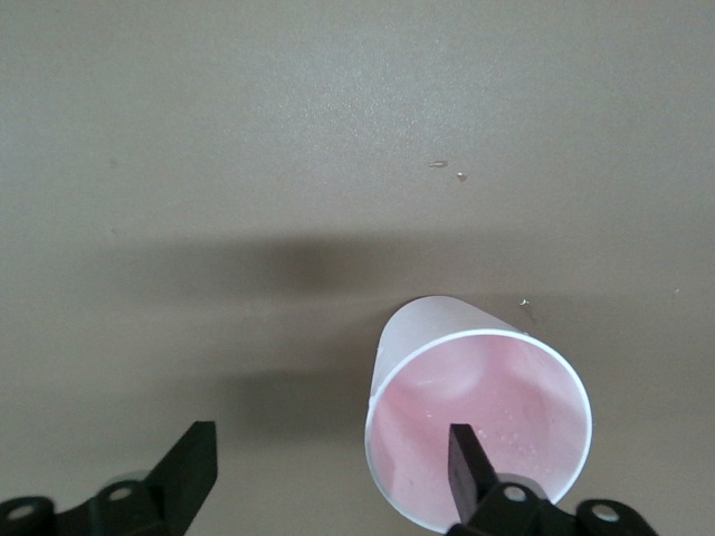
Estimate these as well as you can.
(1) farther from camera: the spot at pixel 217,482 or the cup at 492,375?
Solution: The spot at pixel 217,482.
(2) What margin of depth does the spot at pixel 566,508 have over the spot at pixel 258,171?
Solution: Roughly 4 cm.
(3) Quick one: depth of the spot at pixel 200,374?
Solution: Roughly 22 cm.
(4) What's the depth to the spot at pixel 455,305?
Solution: Roughly 19 cm.
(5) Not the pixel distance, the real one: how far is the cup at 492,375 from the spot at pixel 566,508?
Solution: Roughly 11 cm.
